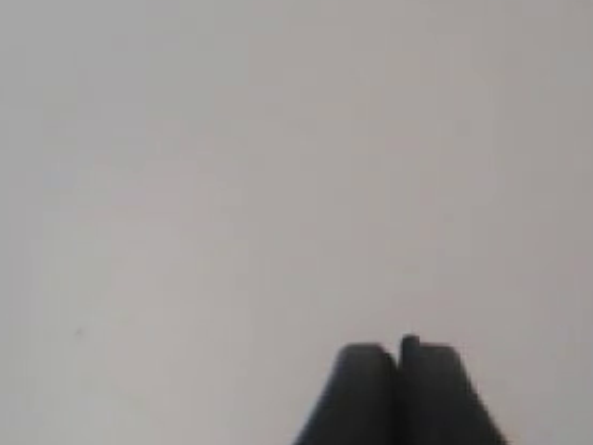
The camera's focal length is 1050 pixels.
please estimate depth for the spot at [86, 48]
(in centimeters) Approximately 36.9 cm
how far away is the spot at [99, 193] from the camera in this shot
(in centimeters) Approximately 35.7 cm
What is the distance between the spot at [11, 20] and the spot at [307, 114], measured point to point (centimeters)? Approximately 11.2 cm
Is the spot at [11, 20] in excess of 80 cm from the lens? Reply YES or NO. NO
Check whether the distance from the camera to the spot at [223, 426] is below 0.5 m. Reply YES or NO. YES
